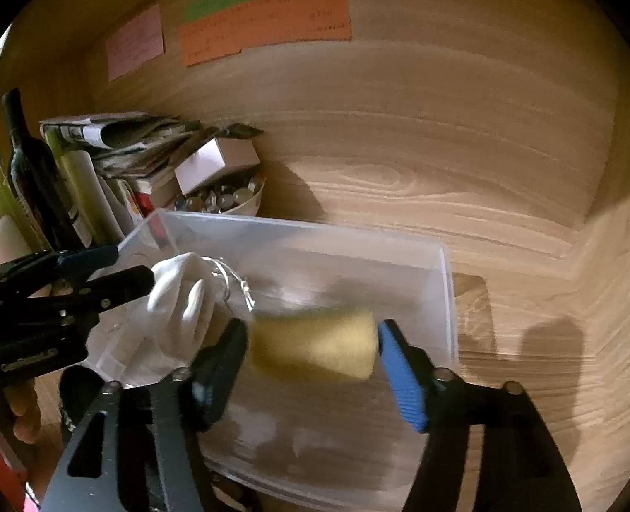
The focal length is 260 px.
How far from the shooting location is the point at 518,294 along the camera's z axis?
201 mm

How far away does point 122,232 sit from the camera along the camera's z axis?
26.6cm

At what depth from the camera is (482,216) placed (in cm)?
24.6

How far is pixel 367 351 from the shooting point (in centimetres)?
10.5

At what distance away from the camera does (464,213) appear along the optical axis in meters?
0.253

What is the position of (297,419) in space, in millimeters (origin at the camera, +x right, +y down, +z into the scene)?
(-11, 108, 144)

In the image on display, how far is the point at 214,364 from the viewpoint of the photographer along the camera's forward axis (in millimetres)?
78

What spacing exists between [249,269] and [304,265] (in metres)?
0.058

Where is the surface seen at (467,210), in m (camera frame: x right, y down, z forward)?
(0.173, -0.052, 0.250)

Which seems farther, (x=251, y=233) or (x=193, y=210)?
(x=193, y=210)

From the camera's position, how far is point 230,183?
10.18 inches

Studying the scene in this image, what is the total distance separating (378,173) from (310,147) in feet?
0.263

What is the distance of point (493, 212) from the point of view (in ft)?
0.780

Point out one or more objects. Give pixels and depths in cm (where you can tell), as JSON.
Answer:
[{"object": "yellow sponge", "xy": [314, 344], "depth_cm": 10.7}, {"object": "clear plastic bin", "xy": [446, 277]}, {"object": "dark bottle", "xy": [28, 166]}, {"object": "side wall", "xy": [608, 277]}, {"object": "white drawstring pouch", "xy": [181, 306], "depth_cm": 16.3}]

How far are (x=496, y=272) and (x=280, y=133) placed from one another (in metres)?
0.283

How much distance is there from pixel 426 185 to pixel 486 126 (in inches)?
3.80

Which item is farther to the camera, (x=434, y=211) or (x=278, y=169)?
(x=278, y=169)

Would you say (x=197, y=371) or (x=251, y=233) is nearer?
(x=197, y=371)
